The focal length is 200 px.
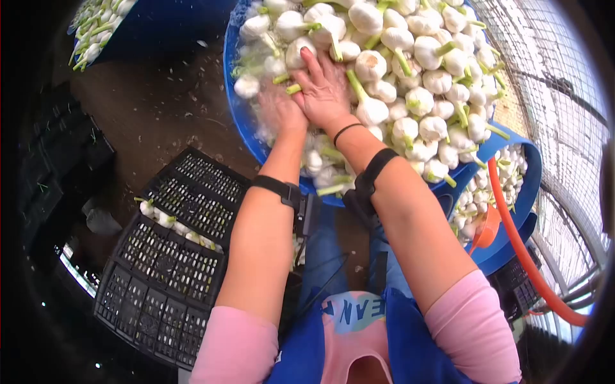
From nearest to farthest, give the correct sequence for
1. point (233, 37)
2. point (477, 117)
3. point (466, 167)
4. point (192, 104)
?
point (233, 37) → point (477, 117) → point (466, 167) → point (192, 104)

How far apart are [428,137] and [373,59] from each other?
7.00 inches

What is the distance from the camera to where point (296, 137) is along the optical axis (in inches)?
12.94

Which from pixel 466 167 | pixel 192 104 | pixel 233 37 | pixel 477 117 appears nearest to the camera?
pixel 233 37

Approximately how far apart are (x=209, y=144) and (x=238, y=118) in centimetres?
73.5

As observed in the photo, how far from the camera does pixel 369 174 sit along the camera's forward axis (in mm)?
246

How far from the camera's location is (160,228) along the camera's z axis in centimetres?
55.2

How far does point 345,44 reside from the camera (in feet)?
0.82

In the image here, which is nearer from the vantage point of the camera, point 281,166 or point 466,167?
point 281,166

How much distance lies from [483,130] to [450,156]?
0.10 m

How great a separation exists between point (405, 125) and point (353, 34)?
7.42 inches

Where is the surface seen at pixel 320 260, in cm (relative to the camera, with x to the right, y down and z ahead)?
(1.4, 21.9, 58.8)

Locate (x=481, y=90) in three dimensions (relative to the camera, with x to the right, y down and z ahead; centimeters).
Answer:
(33.4, -20.2, 24.9)

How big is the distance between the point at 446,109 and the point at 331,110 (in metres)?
0.22

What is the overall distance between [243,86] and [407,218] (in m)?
0.34

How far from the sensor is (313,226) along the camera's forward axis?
0.991 ft

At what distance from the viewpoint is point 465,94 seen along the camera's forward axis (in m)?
0.25

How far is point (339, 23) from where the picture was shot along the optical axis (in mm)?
214

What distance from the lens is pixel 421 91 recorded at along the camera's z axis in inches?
10.96

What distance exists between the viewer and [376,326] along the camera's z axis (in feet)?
0.62

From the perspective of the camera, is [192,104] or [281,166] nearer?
[281,166]

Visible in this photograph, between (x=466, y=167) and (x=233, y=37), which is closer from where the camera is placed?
(x=233, y=37)

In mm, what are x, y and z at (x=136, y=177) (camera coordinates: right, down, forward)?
(-1447, -102, 1074)
